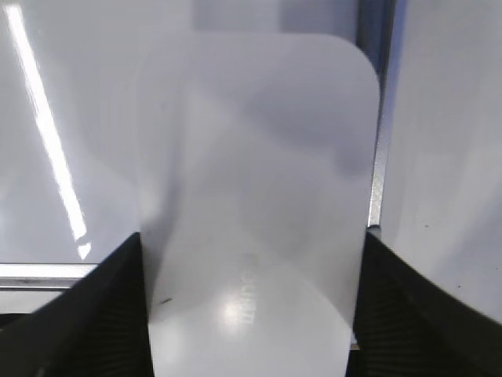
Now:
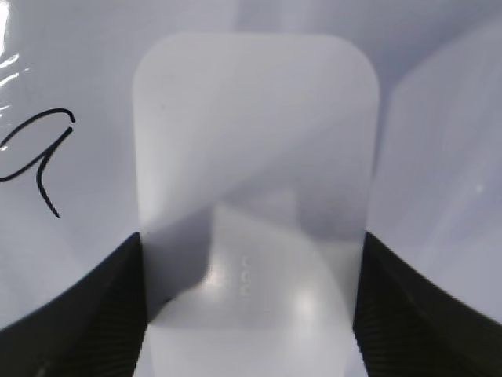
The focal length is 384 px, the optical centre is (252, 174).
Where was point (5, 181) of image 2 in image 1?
out of view
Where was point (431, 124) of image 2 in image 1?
out of view
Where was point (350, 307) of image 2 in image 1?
moved
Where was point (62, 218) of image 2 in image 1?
out of view
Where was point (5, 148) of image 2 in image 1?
out of view
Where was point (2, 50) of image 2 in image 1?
out of view
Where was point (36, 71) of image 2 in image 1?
out of view
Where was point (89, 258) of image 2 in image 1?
out of view
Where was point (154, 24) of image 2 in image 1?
out of view
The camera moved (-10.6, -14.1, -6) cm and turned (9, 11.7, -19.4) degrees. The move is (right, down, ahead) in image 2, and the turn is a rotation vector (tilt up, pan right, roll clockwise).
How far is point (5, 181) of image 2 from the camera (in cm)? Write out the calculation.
In image 1: out of view, so can't triangulate
Estimated depth ≈ 19.2 cm
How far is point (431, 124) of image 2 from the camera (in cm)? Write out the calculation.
In image 1: out of view, so can't triangulate
Estimated depth ≈ 18.8 cm
